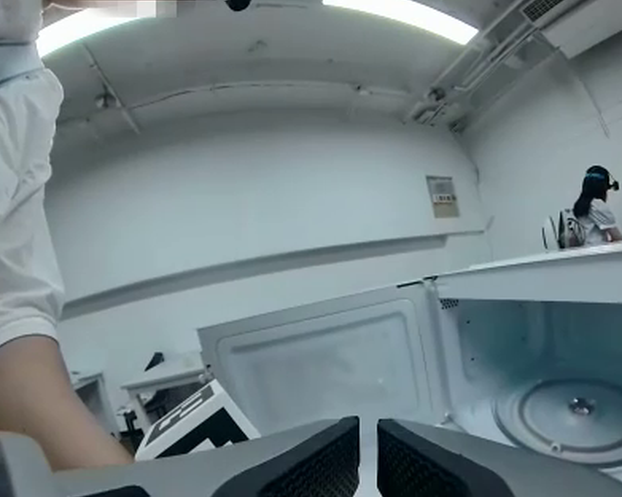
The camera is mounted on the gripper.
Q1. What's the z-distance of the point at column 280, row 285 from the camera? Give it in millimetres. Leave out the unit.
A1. 2312

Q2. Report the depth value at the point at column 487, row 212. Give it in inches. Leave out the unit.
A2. 103.5

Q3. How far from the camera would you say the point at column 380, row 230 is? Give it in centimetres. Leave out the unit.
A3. 246.1

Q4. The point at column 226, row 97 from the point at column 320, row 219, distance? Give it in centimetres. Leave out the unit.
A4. 154.5

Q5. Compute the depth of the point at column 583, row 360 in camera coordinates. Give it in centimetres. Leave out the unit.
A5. 21.2

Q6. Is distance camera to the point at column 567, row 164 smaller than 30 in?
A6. No.

